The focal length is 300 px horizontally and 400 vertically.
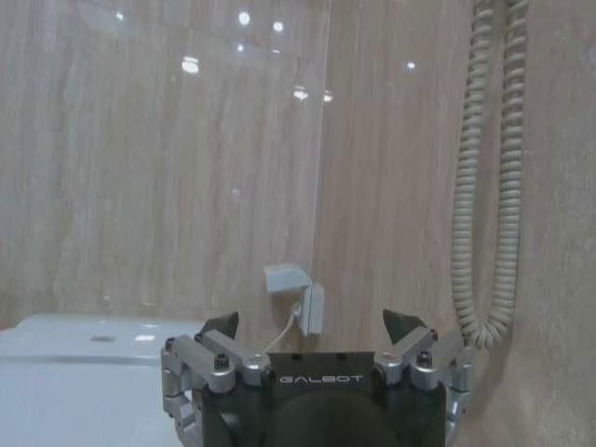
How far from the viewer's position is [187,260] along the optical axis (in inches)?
33.27

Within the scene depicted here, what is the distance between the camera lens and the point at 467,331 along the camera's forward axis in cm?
26.8

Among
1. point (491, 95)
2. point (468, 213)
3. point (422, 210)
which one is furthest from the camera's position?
point (422, 210)

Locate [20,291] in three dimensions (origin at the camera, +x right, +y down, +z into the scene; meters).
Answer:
(-0.715, 0.126, 0.754)

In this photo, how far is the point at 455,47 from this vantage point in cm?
39.0

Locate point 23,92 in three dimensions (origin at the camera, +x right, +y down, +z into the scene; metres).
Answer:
(-0.728, -0.259, 0.778)

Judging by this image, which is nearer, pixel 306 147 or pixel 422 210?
pixel 422 210

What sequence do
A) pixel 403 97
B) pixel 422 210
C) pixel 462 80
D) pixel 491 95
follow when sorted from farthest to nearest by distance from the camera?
pixel 403 97 → pixel 422 210 → pixel 462 80 → pixel 491 95

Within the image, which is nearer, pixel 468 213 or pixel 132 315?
pixel 468 213

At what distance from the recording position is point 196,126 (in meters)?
0.864

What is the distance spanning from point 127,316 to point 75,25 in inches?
24.11

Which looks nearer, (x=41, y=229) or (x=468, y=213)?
(x=468, y=213)

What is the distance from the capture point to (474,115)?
0.874 ft

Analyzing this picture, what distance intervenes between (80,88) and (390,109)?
813 millimetres

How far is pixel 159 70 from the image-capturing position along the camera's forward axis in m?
0.853

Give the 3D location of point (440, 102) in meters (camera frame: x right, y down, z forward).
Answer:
(0.191, -0.126, 0.412)

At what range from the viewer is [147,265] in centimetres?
82.2

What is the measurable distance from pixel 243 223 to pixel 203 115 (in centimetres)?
26.1

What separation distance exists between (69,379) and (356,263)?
544 millimetres

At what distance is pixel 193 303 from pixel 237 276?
0.136 m

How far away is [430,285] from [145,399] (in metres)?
0.471

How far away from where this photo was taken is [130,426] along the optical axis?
1.530 ft

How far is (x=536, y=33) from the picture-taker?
27.6 centimetres
